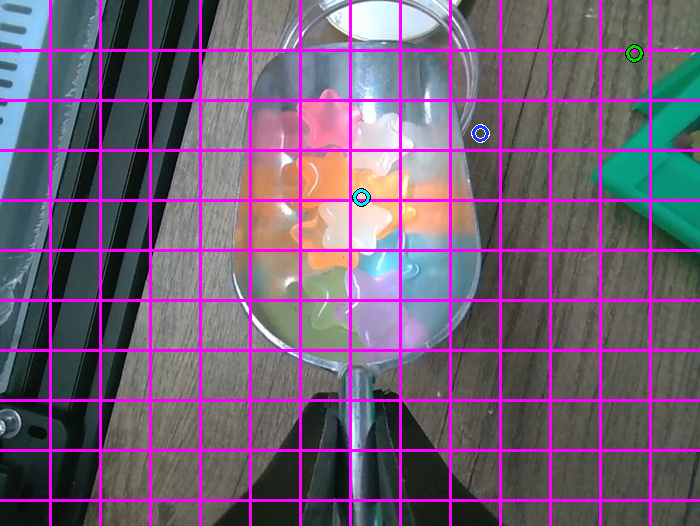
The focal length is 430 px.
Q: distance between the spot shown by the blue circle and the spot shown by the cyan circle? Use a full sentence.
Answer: The direct distance between the spot shown by the blue circle and the spot shown by the cyan circle works out to 143 millimeters.
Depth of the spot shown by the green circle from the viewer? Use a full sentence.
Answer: From the viewpoint of this photo, the spot shown by the green circle is 220 millimeters away.
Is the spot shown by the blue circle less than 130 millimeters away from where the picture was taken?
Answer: no
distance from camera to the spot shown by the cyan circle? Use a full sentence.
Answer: The spot shown by the cyan circle has a depth from the camera of 110 millimeters.
